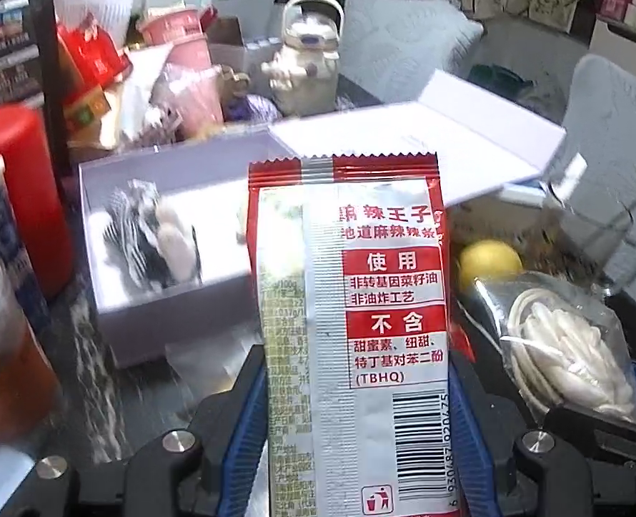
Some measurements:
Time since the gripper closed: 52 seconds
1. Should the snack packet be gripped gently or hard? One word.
Gently
2. For this image, determine the depth of point (562, 28). Give it in inches. Return JSON.
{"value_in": 82.6}
3. Is the camera more than 2 in away from the red-and-silver snack packet seen at (355, 367)? Return JSON.
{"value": true}
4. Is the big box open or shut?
The box is open.
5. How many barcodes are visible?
There is one barcode.
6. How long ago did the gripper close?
52 seconds ago
